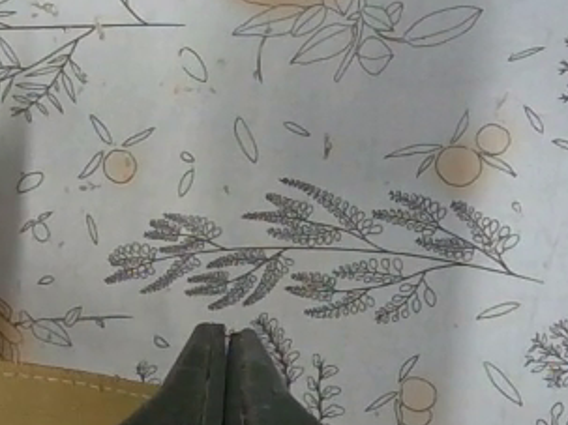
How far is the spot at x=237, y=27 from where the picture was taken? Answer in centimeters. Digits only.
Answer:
21.7
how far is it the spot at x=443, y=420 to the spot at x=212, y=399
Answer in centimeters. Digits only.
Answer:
12.1
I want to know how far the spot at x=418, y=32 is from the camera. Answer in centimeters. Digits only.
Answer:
21.5
